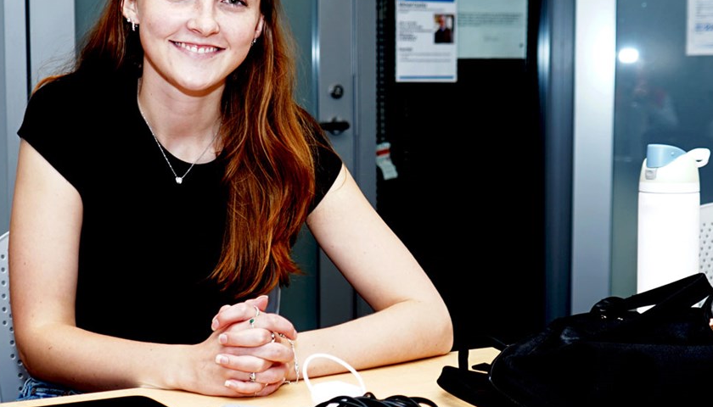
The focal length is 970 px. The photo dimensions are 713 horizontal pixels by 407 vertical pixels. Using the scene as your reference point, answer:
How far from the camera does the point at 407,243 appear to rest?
3.96 metres

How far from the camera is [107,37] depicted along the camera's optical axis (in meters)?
1.75

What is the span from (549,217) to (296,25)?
3.70 feet

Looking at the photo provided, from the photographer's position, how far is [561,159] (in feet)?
11.3

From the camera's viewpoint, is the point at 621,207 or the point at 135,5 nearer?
the point at 135,5

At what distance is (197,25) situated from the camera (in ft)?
5.08

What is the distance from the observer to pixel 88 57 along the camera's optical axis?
5.82 feet

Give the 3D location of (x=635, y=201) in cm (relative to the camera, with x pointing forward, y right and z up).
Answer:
(333, 94, 1)

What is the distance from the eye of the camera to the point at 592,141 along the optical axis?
3243 millimetres

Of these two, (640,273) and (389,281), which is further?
(389,281)

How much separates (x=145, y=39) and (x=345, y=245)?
0.49 m

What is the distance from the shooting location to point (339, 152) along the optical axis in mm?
3210

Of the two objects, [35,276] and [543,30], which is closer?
[35,276]

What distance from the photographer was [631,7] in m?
3.27

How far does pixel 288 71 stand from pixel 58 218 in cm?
53

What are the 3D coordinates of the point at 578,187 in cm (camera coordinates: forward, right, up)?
(326, 73, 5)

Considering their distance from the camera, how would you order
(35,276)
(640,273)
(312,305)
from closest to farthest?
(640,273)
(35,276)
(312,305)

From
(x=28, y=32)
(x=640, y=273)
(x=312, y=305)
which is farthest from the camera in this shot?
(x=312, y=305)

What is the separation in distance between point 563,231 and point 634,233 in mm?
246

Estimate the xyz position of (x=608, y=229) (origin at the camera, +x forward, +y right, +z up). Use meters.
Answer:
(3.29, 0.83, -0.09)

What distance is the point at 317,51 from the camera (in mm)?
3191

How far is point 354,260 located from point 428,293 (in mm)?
153

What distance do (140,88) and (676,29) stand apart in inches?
85.9
